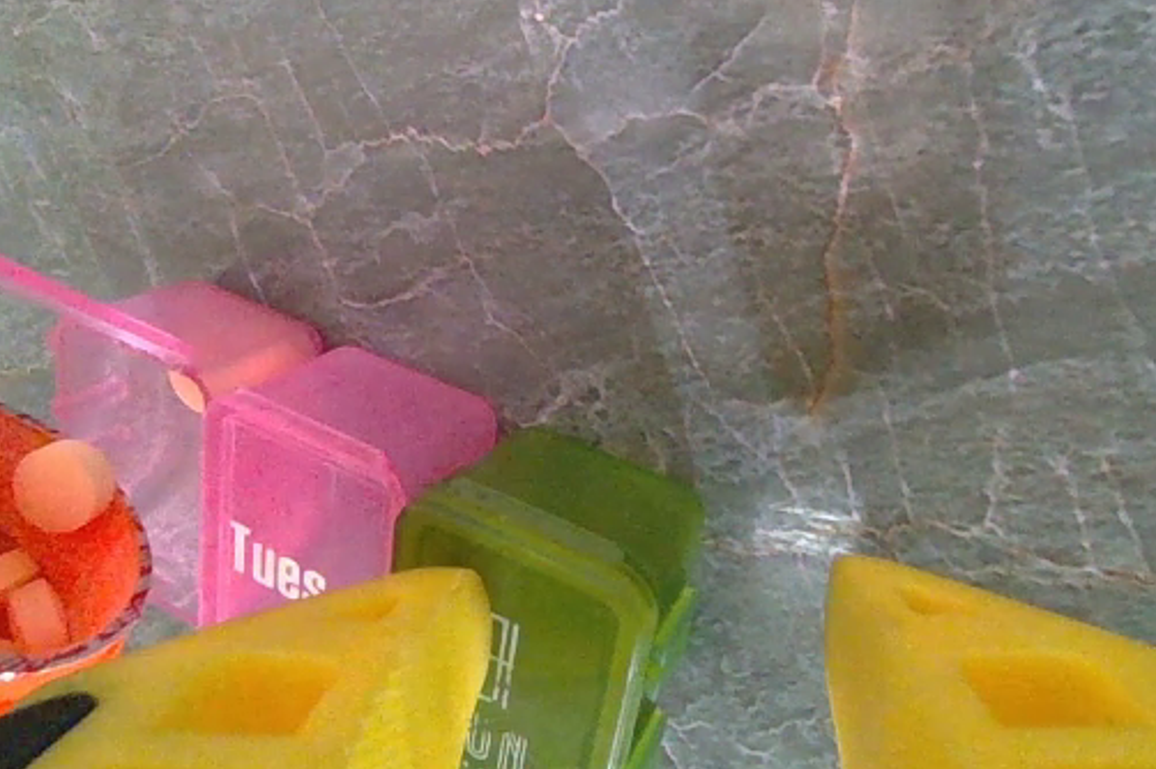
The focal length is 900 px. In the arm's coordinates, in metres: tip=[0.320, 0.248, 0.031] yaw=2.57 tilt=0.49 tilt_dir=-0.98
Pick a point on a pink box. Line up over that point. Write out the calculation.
Pink box: pixel (321, 452)
Where the gripper would land: (653, 598)
Error right in the picture ~ -0.036 m
Error up in the picture ~ 0.012 m
Picture right, in the arm's axes = (cos(yaw), sin(yaw)) = (cos(2.57), sin(2.57)) = (-0.841, 0.541)
Picture up, in the arm's axes = (-sin(yaw), cos(yaw)) = (-0.541, -0.841)
Move = error right * picture right + error up * picture up = -0.036 * (-0.841, 0.541) + 0.012 * (-0.541, -0.841) = (0.024, -0.030) m
New position = tip + move = (0.320, 0.248) + (0.024, -0.030) = (0.344, 0.218) m
Distance to move = sqrt(0.024**2 + (-0.030)**2) = 0.038 m
Lined up to begin with (within 0.02 m)? 0.038 >= 0.02, so no
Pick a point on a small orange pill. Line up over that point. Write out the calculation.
Small orange pill: pixel (65, 484)
Where the gripper would land: (653, 598)
Error right in the picture ~ -0.061 m
Error up in the picture ~ 0.008 m
Picture right, in the arm's axes = (cos(yaw), sin(yaw)) = (cos(2.57), sin(2.57)) = (-0.841, 0.541)
Picture up, in the arm's axes = (-sin(yaw), cos(yaw)) = (-0.541, -0.841)
Move = error right * picture right + error up * picture up = -0.061 * (-0.841, 0.541) + 0.008 * (-0.541, -0.841) = (0.047, -0.040) m
New position = tip + move = (0.320, 0.248) + (0.047, -0.040) = (0.367, 0.208) m
Distance to move = sqrt(0.047**2 + (-0.040)**2) = 0.062 m
Lined up to begin with (within 0.02 m)? 0.062 >= 0.02, so no
